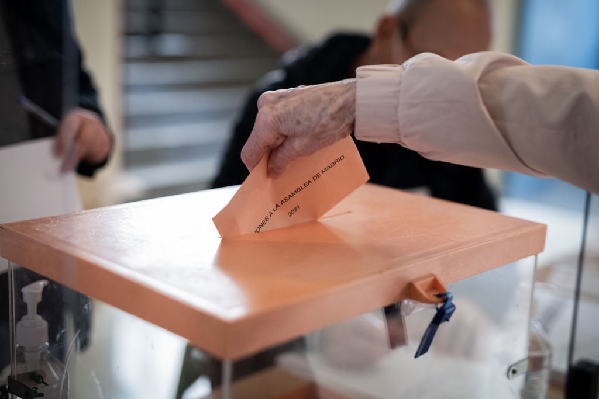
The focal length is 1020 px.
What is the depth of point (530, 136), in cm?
91.9
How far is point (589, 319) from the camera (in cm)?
132.5
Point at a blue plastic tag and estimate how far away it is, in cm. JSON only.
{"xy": [436, 322], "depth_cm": 91.7}
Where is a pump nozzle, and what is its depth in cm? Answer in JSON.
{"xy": [31, 319], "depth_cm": 96.9}
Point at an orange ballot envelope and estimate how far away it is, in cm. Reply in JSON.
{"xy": [293, 191], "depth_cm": 101.1}
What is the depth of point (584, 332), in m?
1.314
